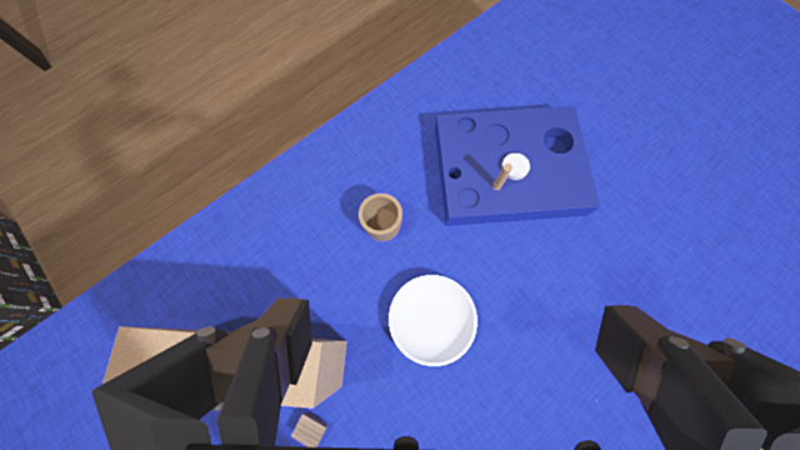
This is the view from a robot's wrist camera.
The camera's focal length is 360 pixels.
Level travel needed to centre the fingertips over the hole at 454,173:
22.2 centimeters
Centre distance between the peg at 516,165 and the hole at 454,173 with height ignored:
8.4 centimeters
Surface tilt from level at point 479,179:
0°
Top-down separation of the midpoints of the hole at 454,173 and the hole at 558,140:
15.8 centimeters
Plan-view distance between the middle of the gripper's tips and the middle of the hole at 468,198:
19.1 centimeters
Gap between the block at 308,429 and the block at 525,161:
29.9 centimeters
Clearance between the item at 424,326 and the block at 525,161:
7.7 centimeters
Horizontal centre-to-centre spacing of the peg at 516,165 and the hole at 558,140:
7.9 centimeters
